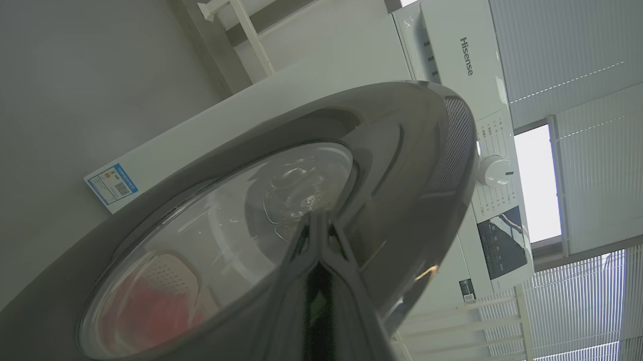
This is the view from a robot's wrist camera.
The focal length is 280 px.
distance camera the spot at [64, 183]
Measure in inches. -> roughly 21.3 in
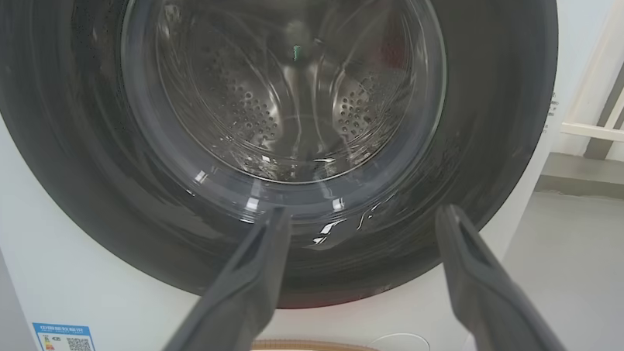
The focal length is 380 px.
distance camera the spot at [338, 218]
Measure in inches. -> roughly 17.0 in
